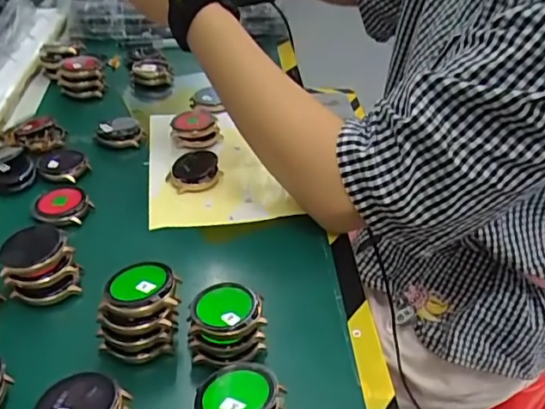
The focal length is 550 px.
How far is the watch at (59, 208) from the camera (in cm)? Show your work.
Edges: (32, 207), (94, 205)
Physical size ~ 5.3 cm
Size in the image = sqrt((94 - 32)**2 + (207 - 205)**2) = 62 px
Depth = focal length * physical size / size in the image = 550 * 5.3 / 62 = 47.0 cm
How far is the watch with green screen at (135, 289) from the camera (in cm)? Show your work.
Edges: (99, 306), (178, 277)
Physical size ~ 5.2 cm
Size in the image = sqrt((178 - 99)**2 + (306 - 277)**2) = 84 px
Depth = focal length * physical size / size in the image = 550 * 5.2 / 84 = 34.0 cm
